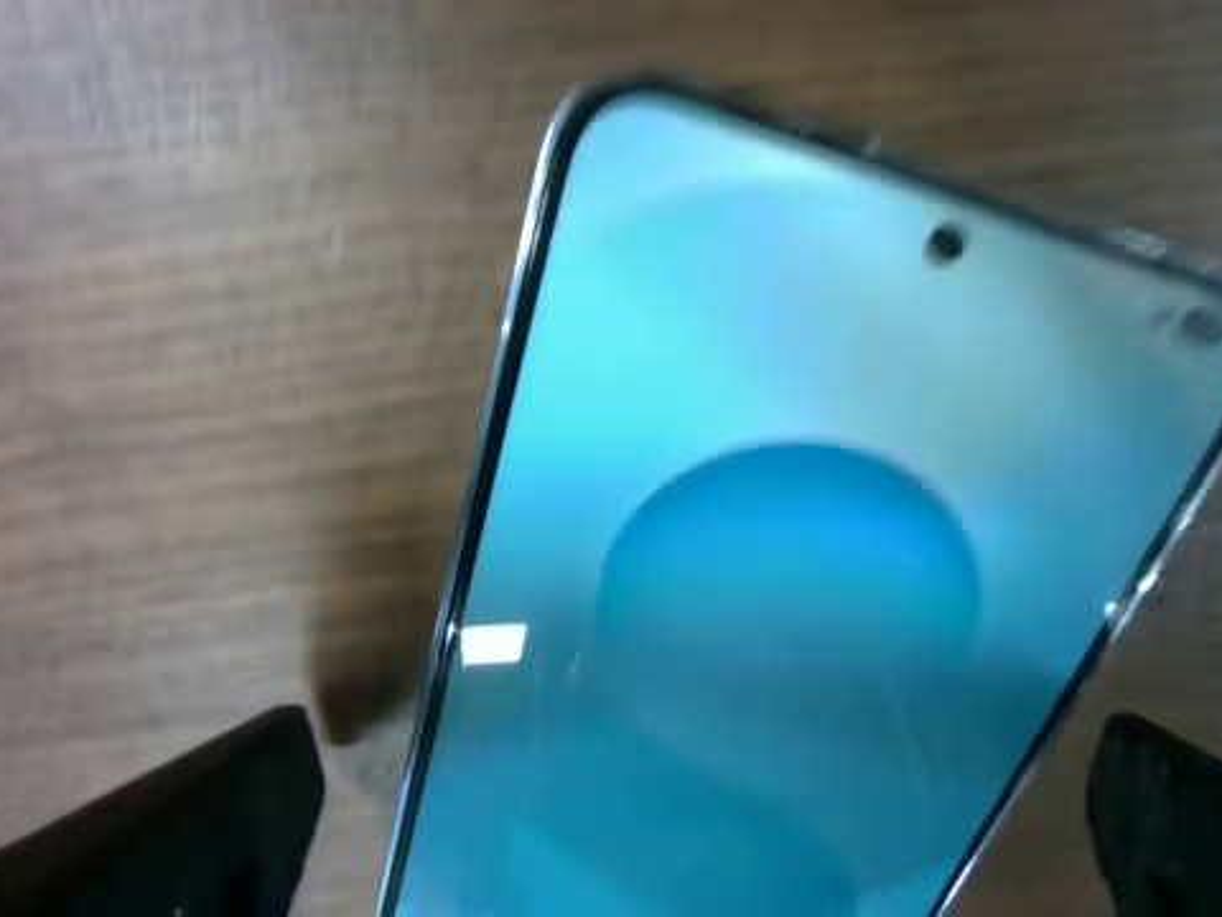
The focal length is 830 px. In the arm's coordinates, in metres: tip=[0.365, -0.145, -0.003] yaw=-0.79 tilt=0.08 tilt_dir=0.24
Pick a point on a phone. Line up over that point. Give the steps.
Phone: pixel (795, 587)
Spot straight below the gripper: (710, 743)
Gap right in the picture ≈ 0.008 m
Gap up in the picture ≈ 0.021 m
Picture right, in the arm's axes = (cos(yaw), sin(yaw)) = (cos(-0.79), sin(-0.79)) = (0.704, -0.710)
Picture up, in the arm's axes = (-sin(yaw), cos(yaw)) = (0.710, 0.704)
Move = gap right × picture right + gap up × picture up = 0.008 × (0.704, -0.710) + 0.021 × (0.710, 0.704) = (0.021, 0.009) m
New position = tip + move = (0.365, -0.145) + (0.021, 0.009) = (0.386, -0.136) m
Distance to move = √(0.021² + 0.009²) = 0.023 m
Lined up to begin with (within 0.02 m)? 0.023 ≥ 0.02, so no
